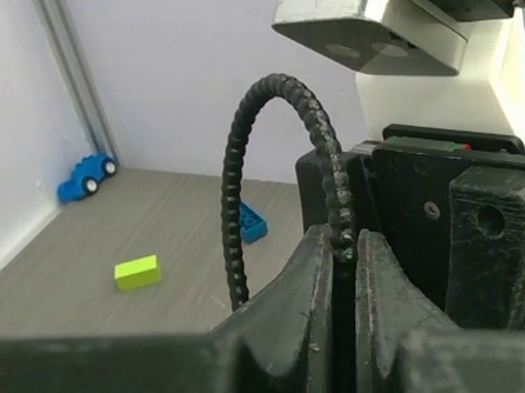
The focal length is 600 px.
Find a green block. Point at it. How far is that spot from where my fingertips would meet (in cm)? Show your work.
Where the fingertips would meet: at (340, 242), depth ≈ 14.9 cm
Green block: at (135, 273), depth ≈ 72.0 cm
Forward = object depth - fingertip depth = 72.0 - 14.9 = 57.1 cm
Right of the fingertips ≈ -26.0 cm
Down from the fingertips ≈ 10.9 cm
Distance = √(forward² + right² + down²) = √(57.1² + (-26.0)² + 10.9²) = 63.7 cm
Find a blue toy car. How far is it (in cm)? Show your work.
Location: (95, 167)
Opposite edges: (61, 201), (110, 156)
Span in the image = √((110 - 61)² + (201 - 156)²) = 67 px
Real span ≈ 9.8 cm
Distance = focal length · real span / span in the image = 600 · 9.8 / 67 = 87.8 cm
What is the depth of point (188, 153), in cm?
94.7
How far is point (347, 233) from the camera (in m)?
0.125
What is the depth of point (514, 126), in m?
0.161
